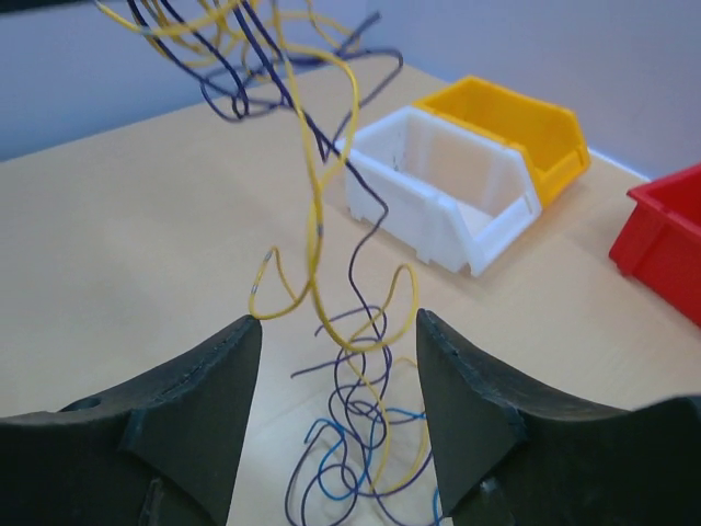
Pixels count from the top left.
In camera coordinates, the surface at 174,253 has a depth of 16.8 in.
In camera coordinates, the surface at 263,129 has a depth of 23.7 in.
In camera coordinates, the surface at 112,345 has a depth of 13.8 in.
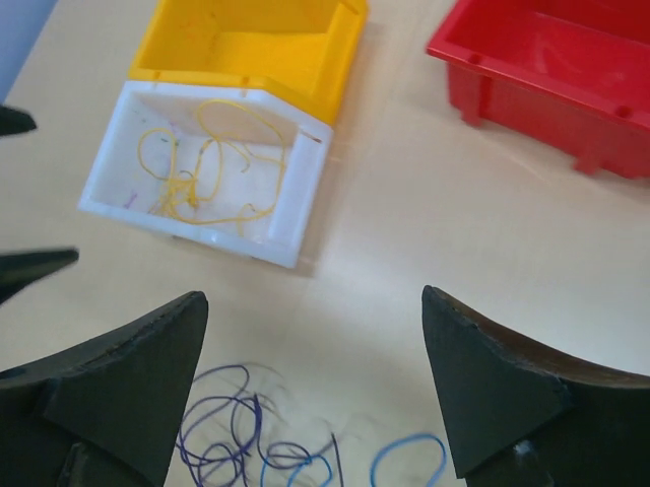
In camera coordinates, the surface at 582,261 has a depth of 10.8 in.
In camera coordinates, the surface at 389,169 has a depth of 13.1 in.
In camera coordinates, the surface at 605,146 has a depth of 9.8 in.
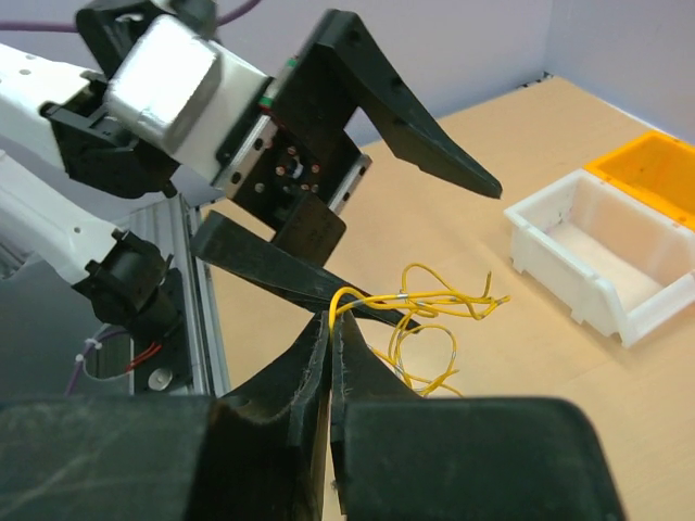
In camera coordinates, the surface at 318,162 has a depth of 9.5 in.
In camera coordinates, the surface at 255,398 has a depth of 2.9 in.
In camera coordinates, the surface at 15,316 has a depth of 25.0 in.
